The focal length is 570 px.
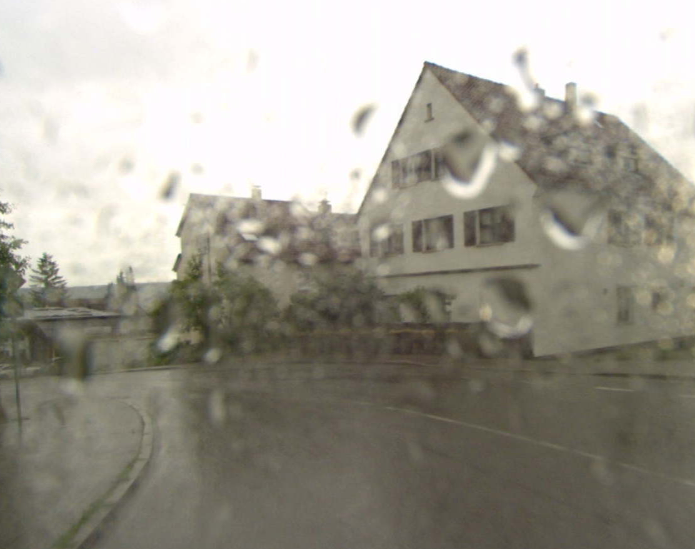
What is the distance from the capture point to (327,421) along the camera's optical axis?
9.49 m

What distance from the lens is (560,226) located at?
20.2 meters

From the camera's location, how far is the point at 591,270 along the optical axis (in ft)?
69.7

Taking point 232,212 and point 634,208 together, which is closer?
point 634,208

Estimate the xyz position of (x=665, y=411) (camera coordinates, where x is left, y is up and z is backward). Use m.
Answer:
(-4.87, -2.10, -8.36)

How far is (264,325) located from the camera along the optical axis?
1239 inches

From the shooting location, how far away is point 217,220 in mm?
37087

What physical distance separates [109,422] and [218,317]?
75.5 ft

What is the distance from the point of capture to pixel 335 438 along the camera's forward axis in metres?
8.11

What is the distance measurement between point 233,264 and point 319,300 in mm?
11559

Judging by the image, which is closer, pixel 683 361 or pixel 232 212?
pixel 683 361

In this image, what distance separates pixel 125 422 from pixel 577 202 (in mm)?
16977

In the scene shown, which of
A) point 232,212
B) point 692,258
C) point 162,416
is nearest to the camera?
point 162,416

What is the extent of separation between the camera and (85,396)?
59.9 feet

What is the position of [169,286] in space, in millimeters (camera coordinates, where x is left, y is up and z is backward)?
(9317, -761, -30395)

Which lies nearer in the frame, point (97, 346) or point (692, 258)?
point (692, 258)

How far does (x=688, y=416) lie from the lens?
773 centimetres

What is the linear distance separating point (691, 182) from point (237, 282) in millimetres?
23712

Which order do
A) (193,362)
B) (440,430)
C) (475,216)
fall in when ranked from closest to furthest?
(440,430)
(475,216)
(193,362)

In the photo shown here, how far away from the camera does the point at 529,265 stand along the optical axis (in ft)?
63.9

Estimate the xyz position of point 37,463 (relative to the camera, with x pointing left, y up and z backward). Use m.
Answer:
(4.06, -2.51, -7.38)

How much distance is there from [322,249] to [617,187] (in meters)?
19.9

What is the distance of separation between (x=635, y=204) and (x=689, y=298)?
6.18m
